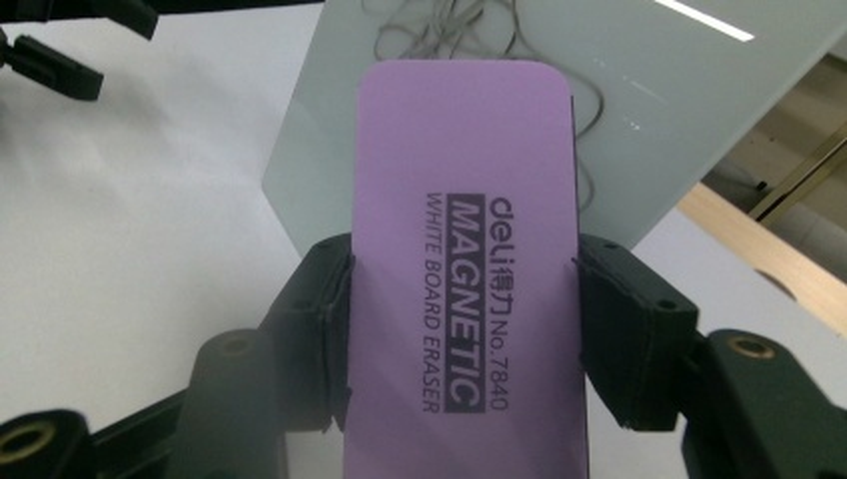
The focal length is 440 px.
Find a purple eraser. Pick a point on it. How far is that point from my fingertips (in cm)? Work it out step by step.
Where the fingertips would meet: pixel (457, 264), depth ~ 11.2 cm
Purple eraser: pixel (466, 412), depth ~ 8.5 cm
Ahead = object depth - fingertip depth = 8.5 - 11.2 = -2.7 cm
Right of the fingertips ~ 0.0 cm
Down from the fingertips ~ 2.7 cm
Total distance = sqrt(ahead**2 + right**2 + down**2) = sqrt((-2.7)**2 + 0.0**2 + 2.7**2) = 3.8 cm
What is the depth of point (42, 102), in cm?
33.5
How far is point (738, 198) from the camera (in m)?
1.325
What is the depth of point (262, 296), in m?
0.257
